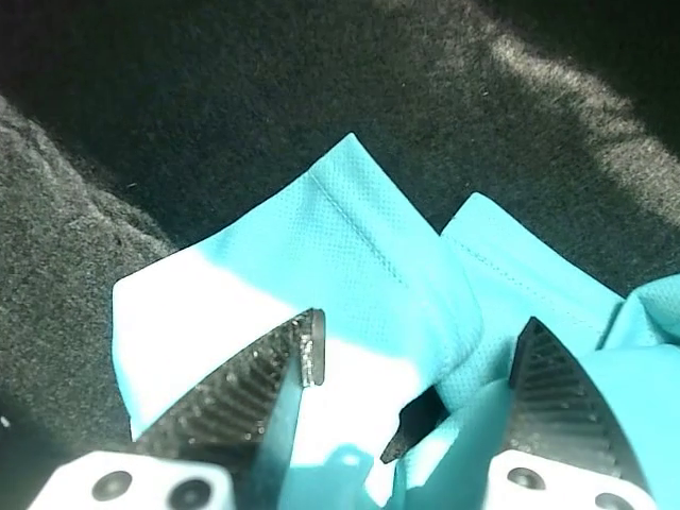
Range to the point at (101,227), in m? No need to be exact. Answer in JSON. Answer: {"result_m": 0.17}
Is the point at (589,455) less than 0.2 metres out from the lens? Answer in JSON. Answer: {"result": true}
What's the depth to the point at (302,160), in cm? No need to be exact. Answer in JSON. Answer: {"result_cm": 16}
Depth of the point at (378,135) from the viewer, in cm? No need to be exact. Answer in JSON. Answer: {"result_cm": 16}
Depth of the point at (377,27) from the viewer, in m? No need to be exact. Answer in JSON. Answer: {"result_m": 0.16}
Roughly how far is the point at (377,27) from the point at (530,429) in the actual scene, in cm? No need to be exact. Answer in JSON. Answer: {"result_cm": 13}
